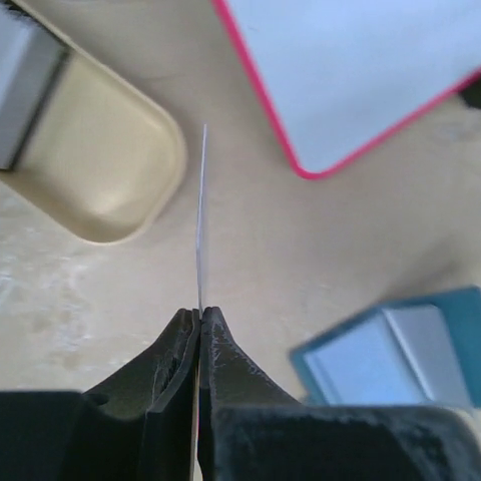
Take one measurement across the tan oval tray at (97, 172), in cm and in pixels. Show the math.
Physical size ≈ 10.9 cm
Opposite edges: (22, 196), (113, 72)
Size in pixels = √((113 - 22)² + (196 - 72)²) = 154 px
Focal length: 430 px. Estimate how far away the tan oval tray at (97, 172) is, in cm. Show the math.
Depth = focal length · physical size / size in pixels = 430 · 10.9 / 154 = 30.4 cm
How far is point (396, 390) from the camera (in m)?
0.35
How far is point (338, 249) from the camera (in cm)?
33.8
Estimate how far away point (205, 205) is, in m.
0.33
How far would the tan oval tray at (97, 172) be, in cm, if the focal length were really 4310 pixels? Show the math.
Depth = focal length · physical size / size in pixels = 4310 · 10.9 / 154 = 305.1 cm
